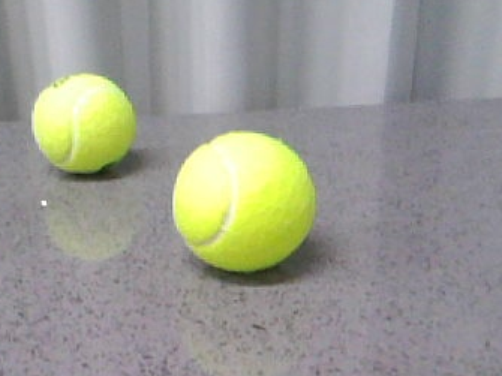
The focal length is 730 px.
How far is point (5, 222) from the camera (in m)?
0.422
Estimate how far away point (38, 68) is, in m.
0.641
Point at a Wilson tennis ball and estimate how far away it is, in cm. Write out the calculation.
Position in the image: (84, 119)
Opposite edges: (40, 144), (128, 100)
Apparent size = sqrt((128 - 40)^2 + (144 - 100)^2) = 98 px
Physical size: about 6.3 cm
Depth = focal length * physical size / apparent size = 730 * 6.3 / 98 = 46.9 cm
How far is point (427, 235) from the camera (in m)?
0.378
